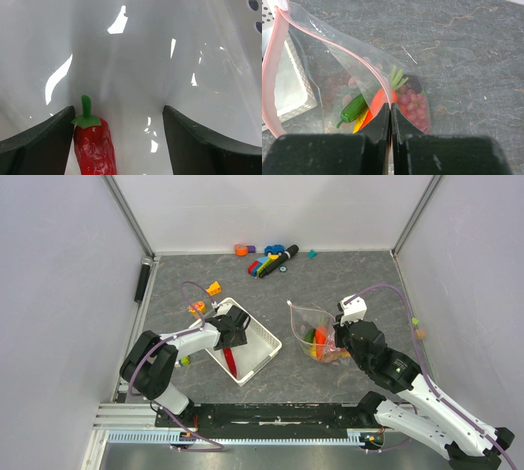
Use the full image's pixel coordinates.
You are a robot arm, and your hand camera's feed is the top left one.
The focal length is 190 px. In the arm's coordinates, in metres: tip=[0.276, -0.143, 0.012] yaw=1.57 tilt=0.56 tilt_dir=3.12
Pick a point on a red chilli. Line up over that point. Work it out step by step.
Red chilli: at (95, 156)
Where the gripper would land: (119, 109)
Error right in the picture ≈ -0.016 m
Error up in the picture ≈ -0.020 m
Picture right, in the arm's axes = (cos(yaw), sin(yaw)) = (cos(1.57), sin(1.57)) = (0.001, 1.000)
Picture up, in the arm's axes = (-sin(yaw), cos(yaw)) = (-1.000, 0.001)
Move = error right × picture right + error up × picture up = -0.016 × (0.001, 1.000) + (-0.020) × (-1.000, 0.001) = (0.020, -0.016) m
Target = tip + move = (0.276, -0.143) + (0.020, -0.016) = (0.296, -0.159) m
Length of the move = √(0.020² + (-0.016)²) = 0.026 m
Lined up before moving (within 0.02 m)? 0.026 ≥ 0.02, so no
